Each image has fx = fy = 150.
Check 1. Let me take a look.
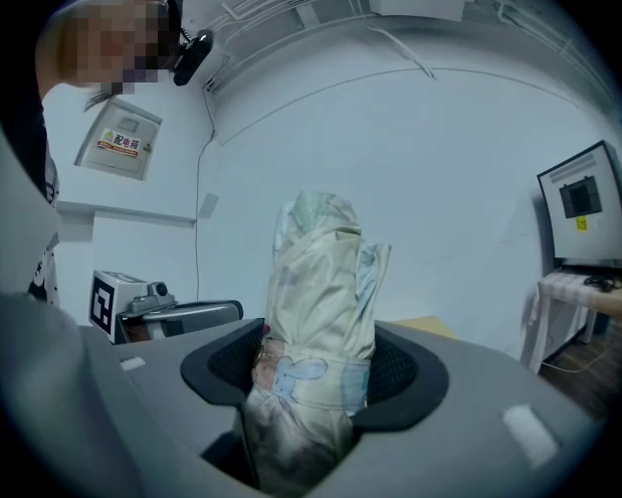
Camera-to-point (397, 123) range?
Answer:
around 583 millimetres
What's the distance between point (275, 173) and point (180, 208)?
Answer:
around 688 millimetres
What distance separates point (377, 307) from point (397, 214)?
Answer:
around 421 millimetres
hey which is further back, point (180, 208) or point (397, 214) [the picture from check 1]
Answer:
point (180, 208)
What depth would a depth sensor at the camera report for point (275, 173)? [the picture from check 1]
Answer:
around 818 millimetres
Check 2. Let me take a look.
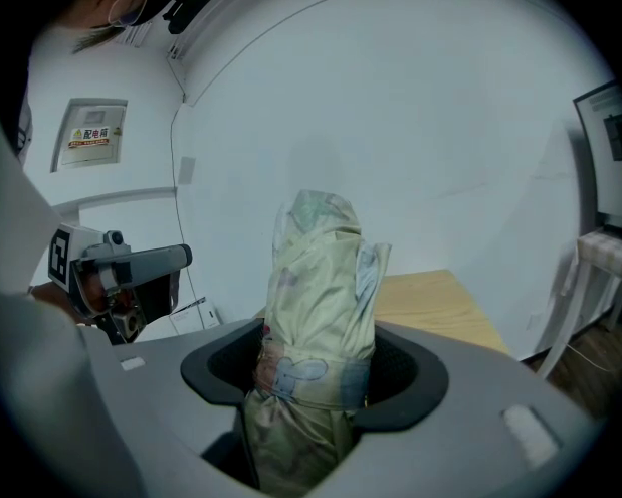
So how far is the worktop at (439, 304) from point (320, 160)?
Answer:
around 559 millimetres
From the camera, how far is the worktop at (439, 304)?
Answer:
around 277 millimetres
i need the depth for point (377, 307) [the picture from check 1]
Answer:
around 631 millimetres
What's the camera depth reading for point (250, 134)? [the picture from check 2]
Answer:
around 575 millimetres
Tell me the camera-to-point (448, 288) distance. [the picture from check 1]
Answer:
around 519 millimetres
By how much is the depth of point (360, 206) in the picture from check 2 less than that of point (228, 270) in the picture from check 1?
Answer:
460 millimetres
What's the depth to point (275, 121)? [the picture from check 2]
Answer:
around 511 millimetres
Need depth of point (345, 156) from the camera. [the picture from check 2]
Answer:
around 455 millimetres
